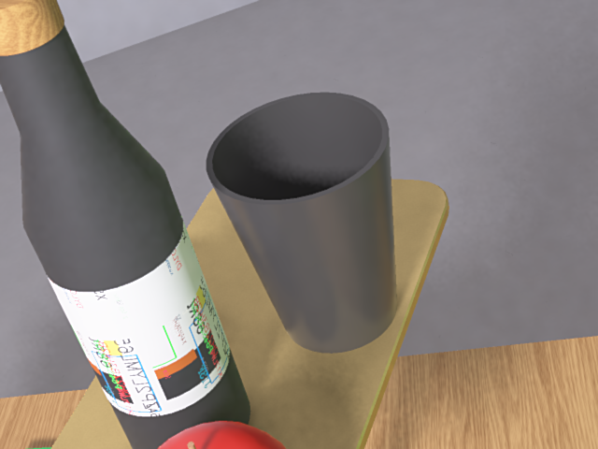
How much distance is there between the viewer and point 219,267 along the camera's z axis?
1.931ft

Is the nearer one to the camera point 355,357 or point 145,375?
point 145,375

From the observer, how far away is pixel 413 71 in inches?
101.17

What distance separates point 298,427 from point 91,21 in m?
2.586

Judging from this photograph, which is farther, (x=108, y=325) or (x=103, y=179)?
(x=108, y=325)

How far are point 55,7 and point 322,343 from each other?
0.222 meters

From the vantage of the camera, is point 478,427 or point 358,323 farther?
point 478,427

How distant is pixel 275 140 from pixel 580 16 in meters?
2.252

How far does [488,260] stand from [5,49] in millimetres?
1707

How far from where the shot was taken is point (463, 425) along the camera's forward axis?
0.838 meters

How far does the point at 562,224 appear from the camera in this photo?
2.030 m

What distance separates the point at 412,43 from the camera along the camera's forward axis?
2673 millimetres

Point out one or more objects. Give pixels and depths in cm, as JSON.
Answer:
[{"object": "cup", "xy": [321, 234], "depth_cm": 45.8}]

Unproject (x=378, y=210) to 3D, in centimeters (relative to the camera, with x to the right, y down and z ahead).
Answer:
(3.6, -0.6, 47.1)

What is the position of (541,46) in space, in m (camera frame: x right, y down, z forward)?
(0.585, -0.429, 2.534)

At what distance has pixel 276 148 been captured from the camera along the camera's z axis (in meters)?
0.517

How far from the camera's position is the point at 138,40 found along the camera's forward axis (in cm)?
299.6

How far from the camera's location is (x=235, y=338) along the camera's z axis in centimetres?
54.2
